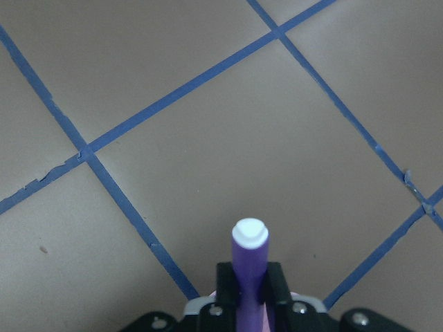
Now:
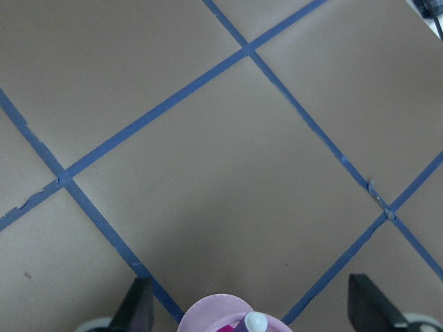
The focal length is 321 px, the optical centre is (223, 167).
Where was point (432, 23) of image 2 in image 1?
out of view
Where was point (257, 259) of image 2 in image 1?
[284, 248]
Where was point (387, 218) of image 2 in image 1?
[425, 213]
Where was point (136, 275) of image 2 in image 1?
[154, 256]
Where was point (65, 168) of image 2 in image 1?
[88, 142]
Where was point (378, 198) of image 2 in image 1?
[415, 190]
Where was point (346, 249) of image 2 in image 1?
[380, 243]
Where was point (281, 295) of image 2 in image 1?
[309, 288]
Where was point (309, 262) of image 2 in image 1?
[339, 254]
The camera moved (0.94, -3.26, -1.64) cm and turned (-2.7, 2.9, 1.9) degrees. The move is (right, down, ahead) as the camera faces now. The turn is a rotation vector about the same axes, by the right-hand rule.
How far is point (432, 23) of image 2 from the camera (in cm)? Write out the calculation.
In image 1: out of view, so can't triangulate
Estimated depth ~ 43.4 cm
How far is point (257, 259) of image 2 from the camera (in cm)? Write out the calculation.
In image 1: (284, 248)
Lens distortion: small
Corrected for the turn = (284, 248) rotated by (2.7, -2.9, -1.9) degrees = (269, 230)
Shift in y = 230 - 259 = -29 px
Pixels from centre = 230 - 167 = 63 px
Depth = (focal length * move down - pixels from centre * move ahead) / shift = (321 * (-3.26) - 63 * (-1.64)) / (-29) = (-1046.46 - (-103.32)) / (-29) = -943.14 / (-29) = 32.5 cm
